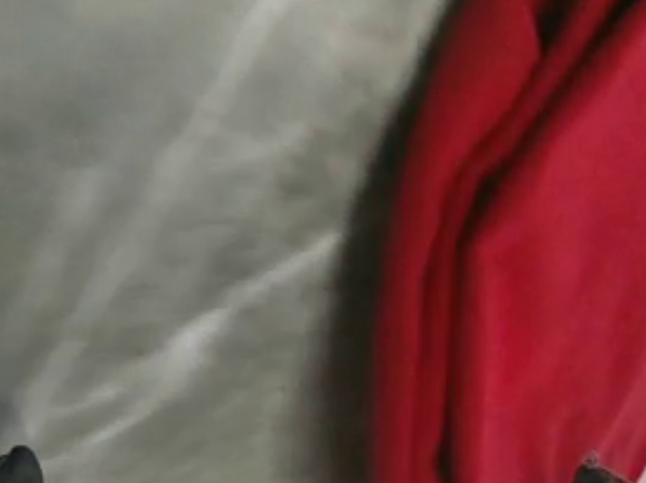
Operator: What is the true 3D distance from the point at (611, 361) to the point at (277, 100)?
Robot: About 159 mm.
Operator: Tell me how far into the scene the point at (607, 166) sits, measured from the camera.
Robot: About 215 mm.
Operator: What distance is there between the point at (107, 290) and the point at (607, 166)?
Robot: About 121 mm.
